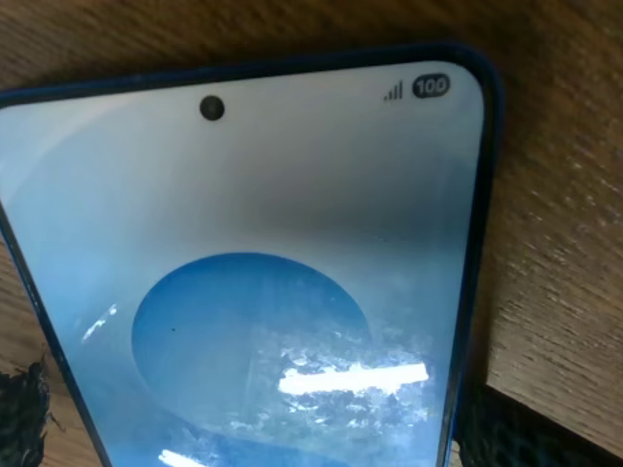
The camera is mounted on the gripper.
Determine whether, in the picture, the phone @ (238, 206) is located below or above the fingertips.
Above.
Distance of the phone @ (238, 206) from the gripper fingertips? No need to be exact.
About 5 cm.
